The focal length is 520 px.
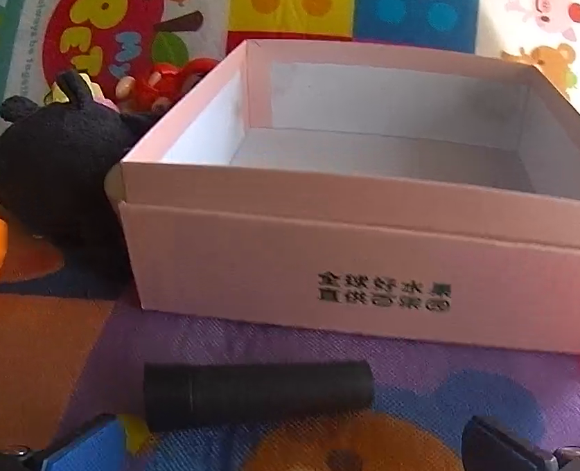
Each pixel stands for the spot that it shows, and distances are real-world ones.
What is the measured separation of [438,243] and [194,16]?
0.32m

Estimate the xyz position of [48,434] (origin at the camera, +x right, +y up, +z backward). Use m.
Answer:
(-0.087, -0.069, -0.160)

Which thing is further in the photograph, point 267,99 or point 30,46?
point 30,46

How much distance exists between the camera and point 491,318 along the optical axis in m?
0.19

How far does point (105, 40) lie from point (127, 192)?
28.7 centimetres

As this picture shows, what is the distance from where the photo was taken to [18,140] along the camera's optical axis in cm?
23.4

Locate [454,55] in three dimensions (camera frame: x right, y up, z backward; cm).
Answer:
(11.0, 12.3, -32.2)

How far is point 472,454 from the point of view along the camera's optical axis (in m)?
0.12

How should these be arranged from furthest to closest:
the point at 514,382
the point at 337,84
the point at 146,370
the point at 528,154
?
the point at 337,84
the point at 528,154
the point at 514,382
the point at 146,370

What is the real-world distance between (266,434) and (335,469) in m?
0.03

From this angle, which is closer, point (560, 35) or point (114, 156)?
point (114, 156)

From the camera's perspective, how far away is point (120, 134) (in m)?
0.24

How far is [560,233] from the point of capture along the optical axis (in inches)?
6.48

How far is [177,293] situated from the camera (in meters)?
0.20

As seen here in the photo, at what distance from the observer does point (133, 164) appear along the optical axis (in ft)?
0.58

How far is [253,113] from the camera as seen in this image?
1.179ft

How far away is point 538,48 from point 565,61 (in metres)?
0.03

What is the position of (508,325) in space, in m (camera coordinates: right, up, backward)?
(0.086, -0.034, -0.188)

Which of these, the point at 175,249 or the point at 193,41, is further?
the point at 193,41

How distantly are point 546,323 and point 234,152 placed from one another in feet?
0.71

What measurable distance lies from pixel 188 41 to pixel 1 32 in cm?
19.1

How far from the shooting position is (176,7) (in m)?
0.40

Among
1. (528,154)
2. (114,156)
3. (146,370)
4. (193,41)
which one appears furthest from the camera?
(193,41)
